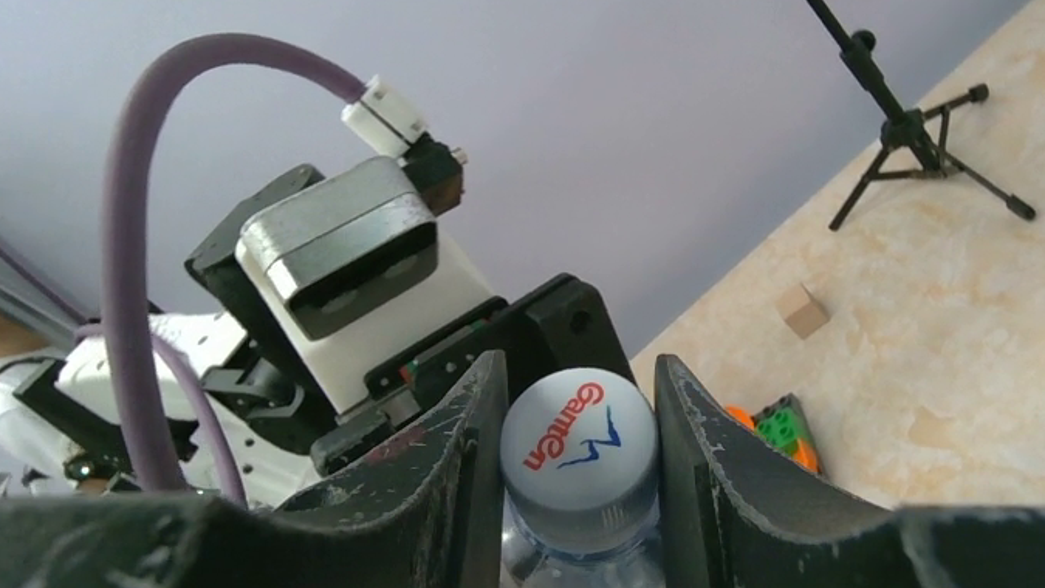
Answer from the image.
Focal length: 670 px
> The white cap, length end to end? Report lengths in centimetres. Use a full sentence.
The overall length of the white cap works out to 3.1cm.
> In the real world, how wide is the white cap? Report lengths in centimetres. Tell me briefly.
The breadth of the white cap is about 2.1cm.
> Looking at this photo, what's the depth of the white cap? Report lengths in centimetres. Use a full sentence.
From the look of it, the white cap is 10.8cm from the camera.
